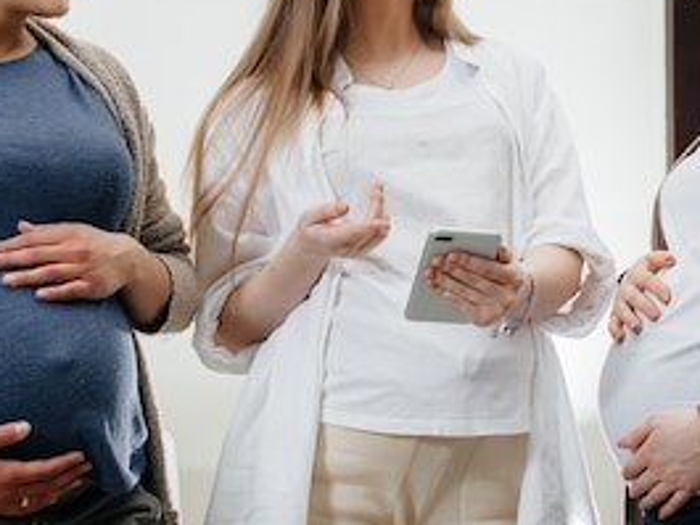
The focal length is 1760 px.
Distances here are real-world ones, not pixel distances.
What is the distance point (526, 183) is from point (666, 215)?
0.18 meters

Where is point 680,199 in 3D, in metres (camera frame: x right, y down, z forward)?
(0.38, -0.07, 2.01)

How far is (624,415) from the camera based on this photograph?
6.48 feet

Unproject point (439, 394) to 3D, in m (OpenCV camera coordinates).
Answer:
(0.10, 0.14, 1.88)

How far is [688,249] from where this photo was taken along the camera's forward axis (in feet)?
6.53

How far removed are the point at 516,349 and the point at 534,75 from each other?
1.09 ft

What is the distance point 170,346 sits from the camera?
3870 mm

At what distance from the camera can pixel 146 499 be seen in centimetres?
188

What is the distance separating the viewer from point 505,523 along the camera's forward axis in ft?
6.27

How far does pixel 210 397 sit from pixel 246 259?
1882 millimetres

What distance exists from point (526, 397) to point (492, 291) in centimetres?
17

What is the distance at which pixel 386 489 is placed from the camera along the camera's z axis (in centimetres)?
188

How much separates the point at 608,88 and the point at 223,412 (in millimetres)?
1158

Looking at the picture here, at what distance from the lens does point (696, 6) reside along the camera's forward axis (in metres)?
4.09

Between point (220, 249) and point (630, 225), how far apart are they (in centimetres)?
221

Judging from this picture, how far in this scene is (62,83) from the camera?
1.90 m

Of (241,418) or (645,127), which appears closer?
(241,418)

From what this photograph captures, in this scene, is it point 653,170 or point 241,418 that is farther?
point 653,170

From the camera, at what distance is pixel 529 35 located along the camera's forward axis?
158 inches

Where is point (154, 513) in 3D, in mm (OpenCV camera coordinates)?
(-205, 263, 1888)

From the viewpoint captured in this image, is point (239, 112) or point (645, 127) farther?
point (645, 127)
